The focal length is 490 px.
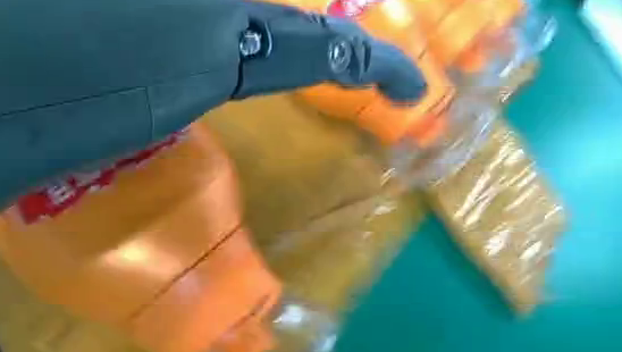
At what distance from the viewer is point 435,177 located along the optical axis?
33.8 cm

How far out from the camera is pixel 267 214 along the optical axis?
264 millimetres

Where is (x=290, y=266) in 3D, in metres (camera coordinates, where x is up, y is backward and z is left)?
(-0.048, -0.256, 0.011)

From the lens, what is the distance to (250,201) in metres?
0.26

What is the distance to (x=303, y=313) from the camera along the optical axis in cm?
24.7

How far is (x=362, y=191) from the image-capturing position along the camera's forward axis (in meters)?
0.31

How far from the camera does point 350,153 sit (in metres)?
0.32

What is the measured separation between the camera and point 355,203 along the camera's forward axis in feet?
0.98

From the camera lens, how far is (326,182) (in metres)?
0.30

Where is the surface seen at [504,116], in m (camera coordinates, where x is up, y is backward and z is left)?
(0.054, -0.449, -0.176)

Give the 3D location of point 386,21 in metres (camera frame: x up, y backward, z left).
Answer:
(0.093, -0.298, -0.045)

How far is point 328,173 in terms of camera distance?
0.30 meters
